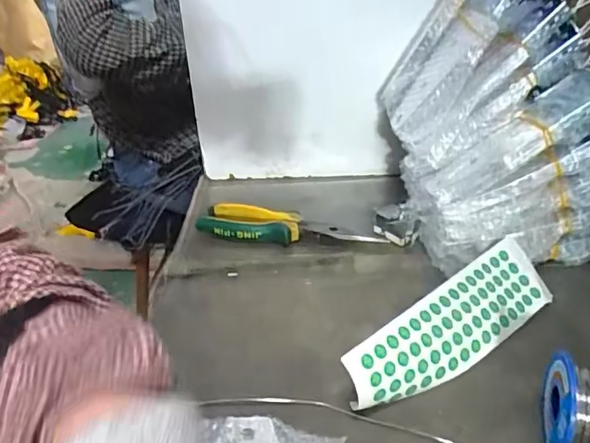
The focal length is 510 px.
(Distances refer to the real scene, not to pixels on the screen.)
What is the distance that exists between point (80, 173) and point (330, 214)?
2.294 m

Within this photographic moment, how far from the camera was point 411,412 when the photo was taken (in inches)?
13.64

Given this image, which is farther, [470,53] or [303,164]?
[303,164]

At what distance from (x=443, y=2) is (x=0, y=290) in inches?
18.15

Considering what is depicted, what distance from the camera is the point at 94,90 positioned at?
1.098 metres

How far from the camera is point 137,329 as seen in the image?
0.238m

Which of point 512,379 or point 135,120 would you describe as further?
point 135,120

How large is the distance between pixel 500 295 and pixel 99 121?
992 millimetres

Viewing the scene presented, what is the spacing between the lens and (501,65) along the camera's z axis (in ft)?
1.506

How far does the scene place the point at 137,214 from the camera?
69.7 centimetres

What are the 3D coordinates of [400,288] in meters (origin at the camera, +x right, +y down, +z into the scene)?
(0.094, 0.059, 0.455)

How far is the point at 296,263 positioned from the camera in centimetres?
49.6

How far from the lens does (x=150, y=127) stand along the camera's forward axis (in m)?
1.141

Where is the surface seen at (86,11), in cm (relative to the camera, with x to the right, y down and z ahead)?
(-34.1, -34.2, 83.9)

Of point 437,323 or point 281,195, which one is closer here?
point 437,323

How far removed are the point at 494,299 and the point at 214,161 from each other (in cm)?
40.8

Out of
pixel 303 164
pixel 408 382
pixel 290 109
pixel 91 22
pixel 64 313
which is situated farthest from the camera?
pixel 91 22

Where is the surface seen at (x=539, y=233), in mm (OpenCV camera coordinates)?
(216, 10, 454)

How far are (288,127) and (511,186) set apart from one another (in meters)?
0.285

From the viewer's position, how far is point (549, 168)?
1.433ft

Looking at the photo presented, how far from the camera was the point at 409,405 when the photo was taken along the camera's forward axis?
1.154 ft

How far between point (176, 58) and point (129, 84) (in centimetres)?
26.3

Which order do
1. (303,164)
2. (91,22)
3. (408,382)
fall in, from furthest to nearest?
(91,22) → (303,164) → (408,382)
